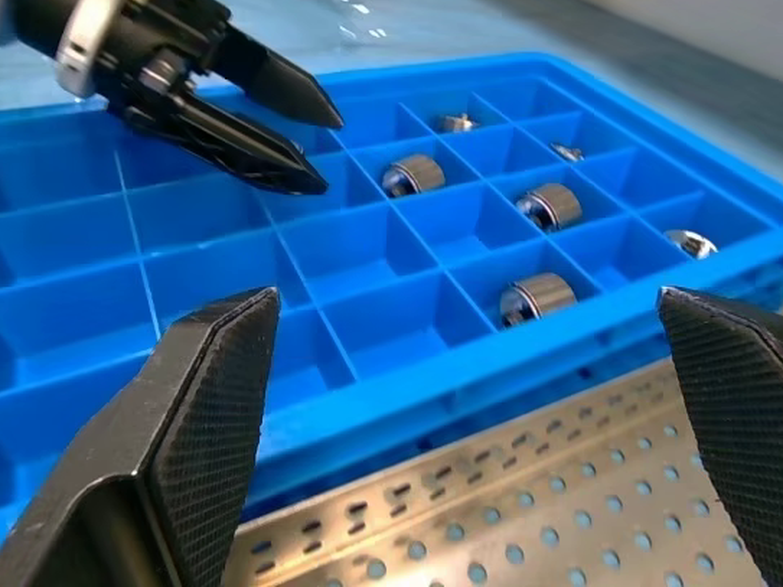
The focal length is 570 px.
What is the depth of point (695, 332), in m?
0.090
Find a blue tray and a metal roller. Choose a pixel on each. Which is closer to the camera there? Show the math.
Blue tray: pixel (94, 232), depth ≈ 25.4 cm
Metal roller: pixel (532, 297), depth ≈ 23.0 cm
Compare the depths: 23.0 < 25.4
Closer: metal roller
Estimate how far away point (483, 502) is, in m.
0.198
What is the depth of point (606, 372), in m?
0.219
